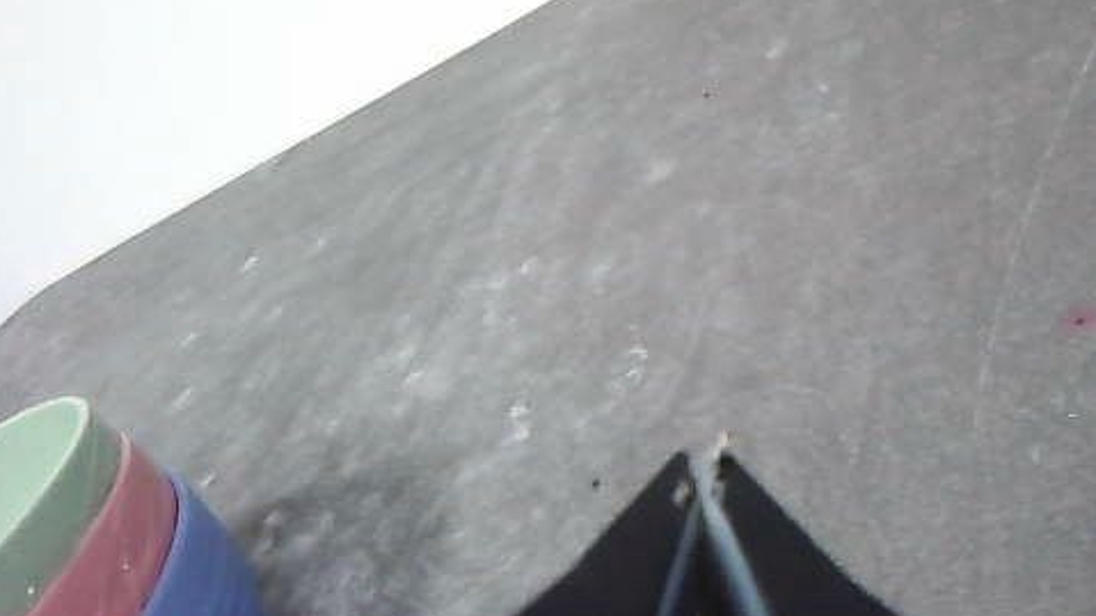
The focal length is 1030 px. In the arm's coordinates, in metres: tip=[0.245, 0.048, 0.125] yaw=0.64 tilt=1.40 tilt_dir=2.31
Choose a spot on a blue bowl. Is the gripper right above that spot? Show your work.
Blue bowl: at (193, 612)
Where the gripper would land: below the image
Offset right in the image: about -0.191 m
Offset up in the image: about 0.094 m
Image right, in the arm's axes = (cos(yaw), sin(yaw)) = (cos(0.64), sin(0.64)) = (0.802, 0.597)
Image up, in the arm's axes = (-sin(yaw), cos(yaw)) = (-0.597, 0.802)
Move = offset right * image right + offset up * image up = -0.191 * (0.802, 0.597) + 0.094 * (-0.597, 0.802) = (-0.209, -0.039) m
Target = tip + move = (0.245, 0.048) + (-0.209, -0.039) = (0.036, 0.009) m
Length of the move = sqrt((-0.209)^2 + (-0.039)^2) = 0.213 m
Lined up (within 0.02 m)? 0.213 >= 0.02, so no
